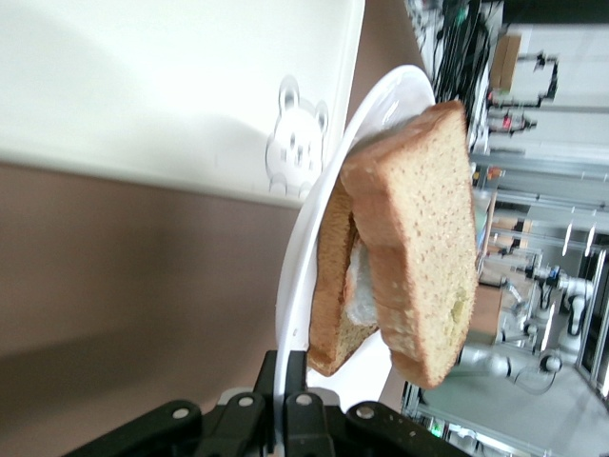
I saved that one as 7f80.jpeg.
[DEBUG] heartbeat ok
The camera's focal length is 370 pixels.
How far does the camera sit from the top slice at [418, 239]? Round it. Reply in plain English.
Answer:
Looking through the camera, the top slice at [418, 239] is about 16cm away.
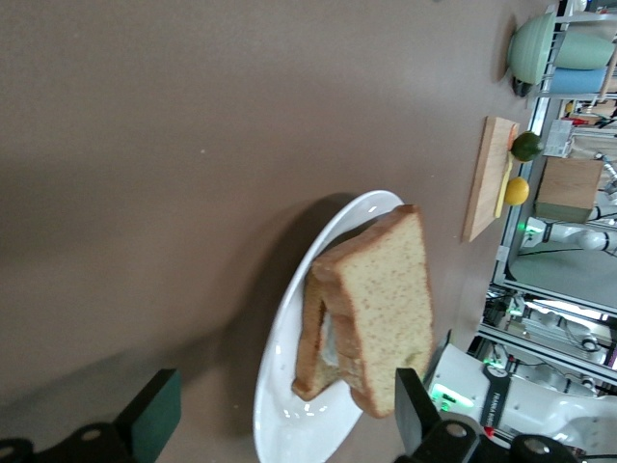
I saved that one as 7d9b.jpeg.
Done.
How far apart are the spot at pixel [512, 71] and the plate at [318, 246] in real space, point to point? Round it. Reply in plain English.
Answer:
As the crow flies, the spot at pixel [512, 71] to the plate at [318, 246] is 70cm.
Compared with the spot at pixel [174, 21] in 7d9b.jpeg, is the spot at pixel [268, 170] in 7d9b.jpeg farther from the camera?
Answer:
Yes.
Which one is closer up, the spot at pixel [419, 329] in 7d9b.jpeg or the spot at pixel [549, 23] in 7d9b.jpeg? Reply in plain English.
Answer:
For the spot at pixel [419, 329] in 7d9b.jpeg versus the spot at pixel [549, 23] in 7d9b.jpeg, closer to the camera is the spot at pixel [419, 329] in 7d9b.jpeg.
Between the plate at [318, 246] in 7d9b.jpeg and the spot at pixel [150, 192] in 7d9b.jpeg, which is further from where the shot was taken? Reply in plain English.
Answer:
From the camera's viewpoint, the farther of the spot at pixel [150, 192] in 7d9b.jpeg and the plate at [318, 246] in 7d9b.jpeg is the plate at [318, 246] in 7d9b.jpeg.
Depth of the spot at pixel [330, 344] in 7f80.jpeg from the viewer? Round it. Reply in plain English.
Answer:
From where the picture was taken, the spot at pixel [330, 344] in 7f80.jpeg is about 19cm away.
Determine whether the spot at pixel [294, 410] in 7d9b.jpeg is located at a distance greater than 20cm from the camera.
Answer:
Yes.
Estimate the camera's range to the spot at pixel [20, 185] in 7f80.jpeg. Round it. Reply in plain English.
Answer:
The estimated depth of the spot at pixel [20, 185] in 7f80.jpeg from the camera is 16cm.
